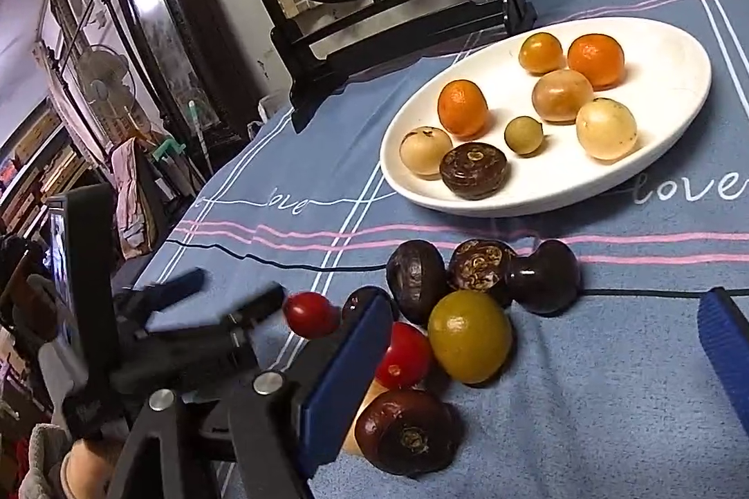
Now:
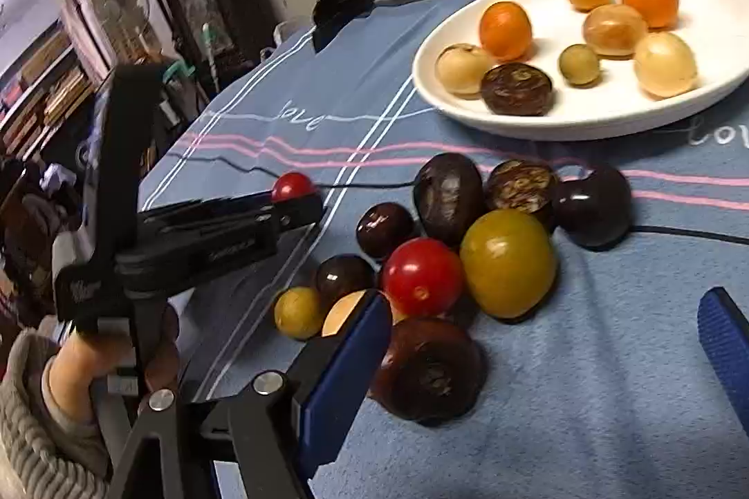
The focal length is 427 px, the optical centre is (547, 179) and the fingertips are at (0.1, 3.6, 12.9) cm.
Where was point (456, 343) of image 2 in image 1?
[429, 408]
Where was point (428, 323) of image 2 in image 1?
[403, 395]
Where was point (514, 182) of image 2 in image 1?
[472, 261]
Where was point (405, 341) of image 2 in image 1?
[385, 411]
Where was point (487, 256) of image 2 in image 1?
[449, 334]
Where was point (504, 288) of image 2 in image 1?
[467, 359]
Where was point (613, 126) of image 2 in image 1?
[561, 197]
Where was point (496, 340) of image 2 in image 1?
[467, 402]
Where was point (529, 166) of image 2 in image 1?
[485, 244]
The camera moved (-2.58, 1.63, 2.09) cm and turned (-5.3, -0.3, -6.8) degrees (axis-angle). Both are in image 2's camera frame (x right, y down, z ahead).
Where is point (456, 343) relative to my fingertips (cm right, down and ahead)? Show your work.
Same point in image 1: (429, 408)
Lens distortion: too large to triangulate
Estimated depth ≈ 13.6 cm
Right of the camera ≈ -3.1 cm
Down from the camera ≈ 5.6 cm
Offset = (right, down, depth) - fingertips = (-3.1, 5.6, 13.6) - (0.1, 3.6, 12.9) = (-3.2, 2.0, 0.7) cm
Between the fingers? no
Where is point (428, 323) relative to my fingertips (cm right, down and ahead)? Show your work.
Same point in image 1: (403, 395)
Lens distortion: too large to triangulate
Estimated depth ≈ 13.6 cm
Right of the camera ≈ -4.1 cm
Down from the camera ≈ 5.0 cm
Offset = (right, down, depth) - fingertips = (-4.1, 5.0, 13.6) - (0.1, 3.6, 12.9) = (-4.2, 1.4, 0.7) cm
Between the fingers? maybe
